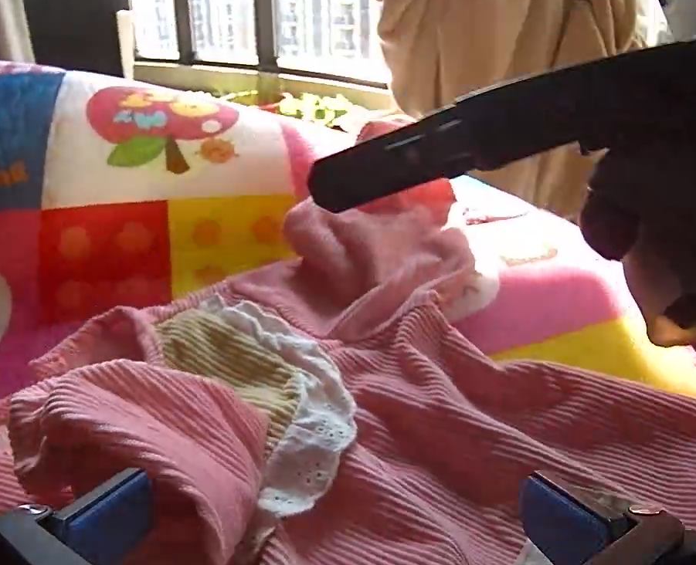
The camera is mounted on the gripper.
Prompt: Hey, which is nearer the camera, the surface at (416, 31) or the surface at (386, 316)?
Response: surface at (386, 316)

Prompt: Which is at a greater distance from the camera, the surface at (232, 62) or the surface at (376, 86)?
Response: surface at (232, 62)

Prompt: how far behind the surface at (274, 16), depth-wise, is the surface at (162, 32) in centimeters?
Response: 55

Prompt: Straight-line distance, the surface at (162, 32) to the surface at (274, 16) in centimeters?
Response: 97

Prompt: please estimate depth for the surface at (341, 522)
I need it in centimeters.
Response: 21

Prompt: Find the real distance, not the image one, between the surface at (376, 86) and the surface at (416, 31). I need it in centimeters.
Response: 167

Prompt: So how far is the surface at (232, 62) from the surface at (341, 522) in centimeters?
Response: 311

